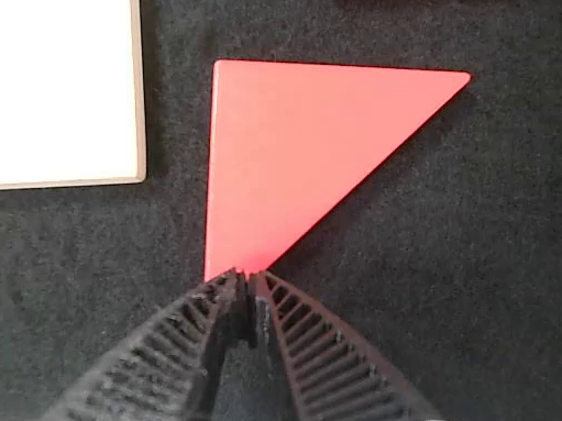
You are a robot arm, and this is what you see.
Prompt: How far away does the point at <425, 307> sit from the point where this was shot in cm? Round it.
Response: around 14 cm

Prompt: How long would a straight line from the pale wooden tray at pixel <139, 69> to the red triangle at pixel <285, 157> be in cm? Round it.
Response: around 5 cm

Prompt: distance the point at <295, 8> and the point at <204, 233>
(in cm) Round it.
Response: around 7 cm

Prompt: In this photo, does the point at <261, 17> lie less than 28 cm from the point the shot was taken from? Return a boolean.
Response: true

